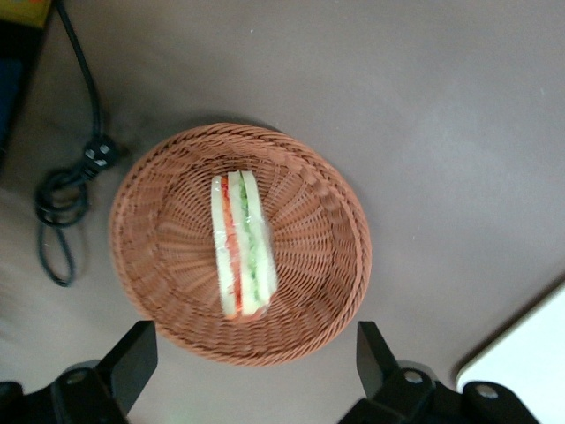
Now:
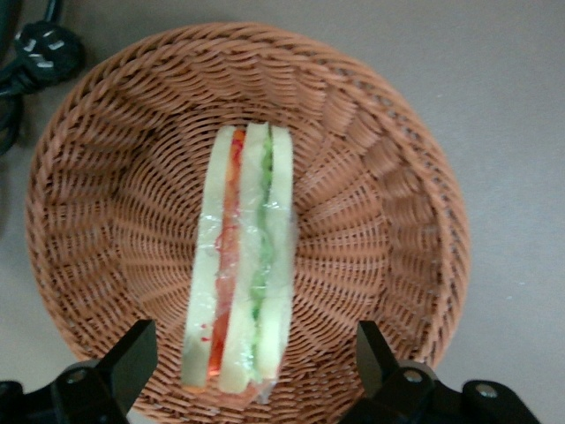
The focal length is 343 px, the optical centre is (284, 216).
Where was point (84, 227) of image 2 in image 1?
[143, 252]
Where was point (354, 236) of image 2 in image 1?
[306, 222]
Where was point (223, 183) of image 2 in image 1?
[221, 211]
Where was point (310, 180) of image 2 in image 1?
[272, 195]
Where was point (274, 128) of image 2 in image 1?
[243, 172]
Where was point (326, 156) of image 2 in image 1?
[278, 180]
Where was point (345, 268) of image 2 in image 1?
[306, 243]
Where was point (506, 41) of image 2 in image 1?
[365, 91]
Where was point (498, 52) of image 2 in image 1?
[363, 98]
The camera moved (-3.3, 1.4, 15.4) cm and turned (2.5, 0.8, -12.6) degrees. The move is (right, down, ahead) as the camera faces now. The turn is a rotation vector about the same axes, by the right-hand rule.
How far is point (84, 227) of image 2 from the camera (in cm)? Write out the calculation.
Match in image 1: (143, 252)
Lens distortion: small
Corrected for the turn = (143, 252) rotated by (-2.5, -0.8, 12.6) degrees = (131, 235)
Parallax in x = 131 − 84 = 47 px
Pixels from centre = 131 − 284 = -153 px
Depth = (focal length × move right − pixels from centre × move ahead) / parallax = (343 × (-3.3) − (-153) × 15.4) / 47 = (-1131.9 − (-2356.2)) / 47 = 1224.3 / 47 = 26.0 cm
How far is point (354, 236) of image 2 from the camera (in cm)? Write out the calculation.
Match in image 1: (306, 222)
Lens distortion: small
Corrected for the turn = (306, 222) rotated by (-2.5, -0.8, 12.6) degrees = (298, 241)
Parallax in x = 298 − 354 = -56 px
Pixels from centre = 298 − 284 = 14 px
Depth = (focal length × move right − pixels from centre × move ahead) / parallax = (343 × (-3.3) − 14 × 15.4) / (-56) = (-1131.9 − 215.6) / (-56) = -1347.5 / (-56) = 24.1 cm
